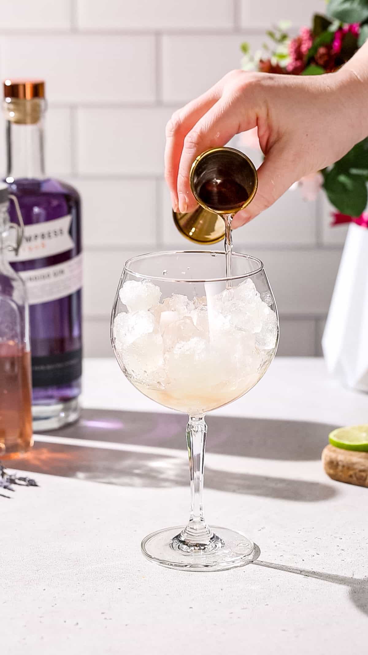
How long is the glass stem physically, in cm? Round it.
8
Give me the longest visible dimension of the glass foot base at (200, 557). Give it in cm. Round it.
7
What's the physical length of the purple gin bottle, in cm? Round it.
27
